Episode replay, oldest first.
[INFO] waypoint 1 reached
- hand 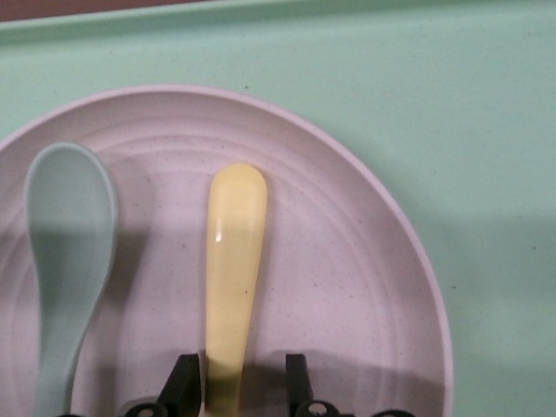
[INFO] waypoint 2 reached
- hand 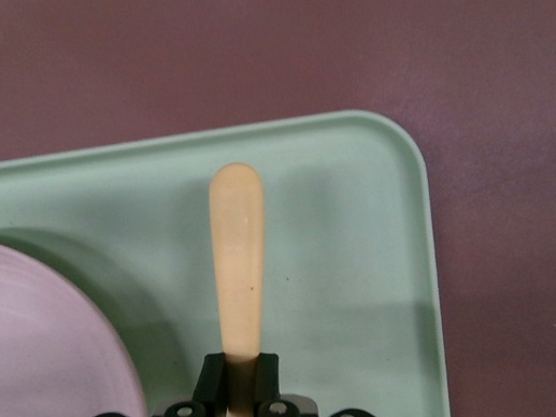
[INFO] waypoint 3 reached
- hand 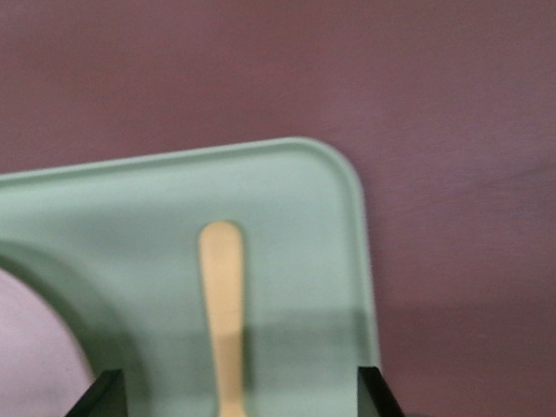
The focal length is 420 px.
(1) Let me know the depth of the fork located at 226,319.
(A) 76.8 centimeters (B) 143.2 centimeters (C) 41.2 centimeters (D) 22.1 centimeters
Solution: (D)
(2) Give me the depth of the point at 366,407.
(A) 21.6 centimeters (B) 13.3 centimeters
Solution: (B)
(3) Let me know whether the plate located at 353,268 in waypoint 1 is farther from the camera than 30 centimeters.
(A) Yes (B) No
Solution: (B)
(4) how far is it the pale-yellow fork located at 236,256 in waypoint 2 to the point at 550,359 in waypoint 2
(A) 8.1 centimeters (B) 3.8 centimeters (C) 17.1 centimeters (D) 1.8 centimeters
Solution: (C)
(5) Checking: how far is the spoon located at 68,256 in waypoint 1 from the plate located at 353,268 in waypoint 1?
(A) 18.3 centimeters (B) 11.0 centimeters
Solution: (B)
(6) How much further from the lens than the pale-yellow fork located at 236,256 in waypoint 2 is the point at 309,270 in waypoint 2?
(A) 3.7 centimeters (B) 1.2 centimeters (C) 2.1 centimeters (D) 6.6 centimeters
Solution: (D)
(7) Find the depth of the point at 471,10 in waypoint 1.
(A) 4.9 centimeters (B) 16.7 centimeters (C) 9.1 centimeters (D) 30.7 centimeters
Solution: (B)
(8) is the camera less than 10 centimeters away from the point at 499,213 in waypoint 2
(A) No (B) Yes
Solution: (A)
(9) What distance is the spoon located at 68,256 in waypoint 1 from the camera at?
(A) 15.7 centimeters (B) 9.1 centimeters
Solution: (A)
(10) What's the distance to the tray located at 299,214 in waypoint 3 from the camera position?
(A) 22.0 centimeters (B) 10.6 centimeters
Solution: (A)
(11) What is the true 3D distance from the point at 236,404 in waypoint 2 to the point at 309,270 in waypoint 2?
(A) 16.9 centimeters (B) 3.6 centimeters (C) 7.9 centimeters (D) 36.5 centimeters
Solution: (C)
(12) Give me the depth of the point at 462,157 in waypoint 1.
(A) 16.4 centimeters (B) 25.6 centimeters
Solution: (A)
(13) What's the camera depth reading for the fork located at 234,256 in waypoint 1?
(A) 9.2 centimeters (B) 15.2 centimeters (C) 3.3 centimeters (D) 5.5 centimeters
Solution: (B)
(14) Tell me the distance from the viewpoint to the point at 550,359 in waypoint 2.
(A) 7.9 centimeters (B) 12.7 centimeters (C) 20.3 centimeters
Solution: (C)
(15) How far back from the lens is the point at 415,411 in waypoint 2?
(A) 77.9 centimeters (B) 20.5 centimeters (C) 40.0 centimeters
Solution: (B)
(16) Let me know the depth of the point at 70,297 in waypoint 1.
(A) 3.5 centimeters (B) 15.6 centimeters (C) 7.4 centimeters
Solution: (B)
